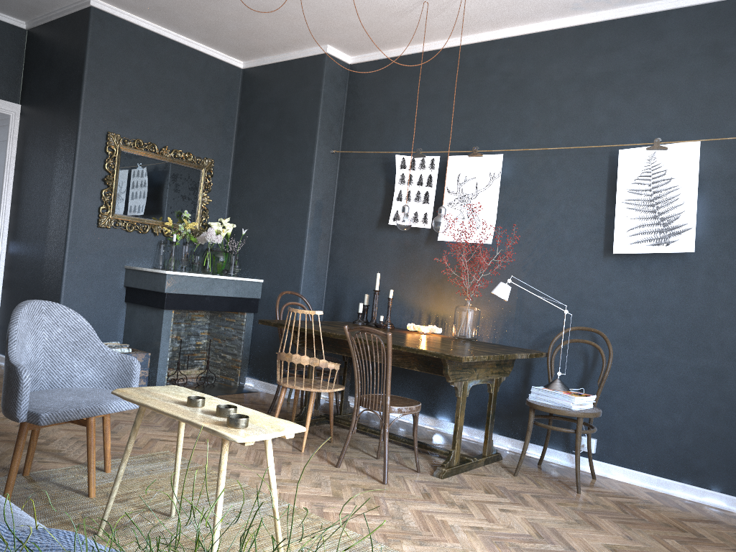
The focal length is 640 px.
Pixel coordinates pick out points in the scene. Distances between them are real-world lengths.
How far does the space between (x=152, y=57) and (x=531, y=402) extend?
163 inches

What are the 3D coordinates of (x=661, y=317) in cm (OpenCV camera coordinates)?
(179, 19, 389)

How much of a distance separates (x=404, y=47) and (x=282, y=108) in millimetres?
1217

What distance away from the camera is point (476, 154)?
4.65 m

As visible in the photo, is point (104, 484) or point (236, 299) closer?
point (104, 484)

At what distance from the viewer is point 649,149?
12.8 ft

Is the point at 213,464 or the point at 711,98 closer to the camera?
the point at 213,464

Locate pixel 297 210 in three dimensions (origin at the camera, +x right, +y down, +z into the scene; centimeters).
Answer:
(-61, -66, 550)

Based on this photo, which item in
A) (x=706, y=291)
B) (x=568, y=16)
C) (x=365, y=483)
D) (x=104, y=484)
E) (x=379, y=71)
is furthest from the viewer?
(x=379, y=71)

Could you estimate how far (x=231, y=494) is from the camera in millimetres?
2967

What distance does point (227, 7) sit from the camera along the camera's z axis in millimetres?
4809

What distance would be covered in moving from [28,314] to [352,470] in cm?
184

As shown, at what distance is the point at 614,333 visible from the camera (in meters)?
4.06

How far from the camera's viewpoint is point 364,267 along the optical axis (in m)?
5.38

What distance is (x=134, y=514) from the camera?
262cm

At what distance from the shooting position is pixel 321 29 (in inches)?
199

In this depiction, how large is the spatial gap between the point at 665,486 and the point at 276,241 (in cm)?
356

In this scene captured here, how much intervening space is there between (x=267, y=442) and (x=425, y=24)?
362 centimetres

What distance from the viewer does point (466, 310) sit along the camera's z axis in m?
4.38

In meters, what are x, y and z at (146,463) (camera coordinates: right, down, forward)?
(-1.14, 0.91, 3.29)

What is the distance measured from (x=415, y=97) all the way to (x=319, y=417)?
2.64 metres

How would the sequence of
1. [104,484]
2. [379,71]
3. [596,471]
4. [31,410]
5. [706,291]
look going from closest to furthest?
[31,410] → [104,484] → [706,291] → [596,471] → [379,71]

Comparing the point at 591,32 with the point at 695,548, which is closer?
the point at 695,548
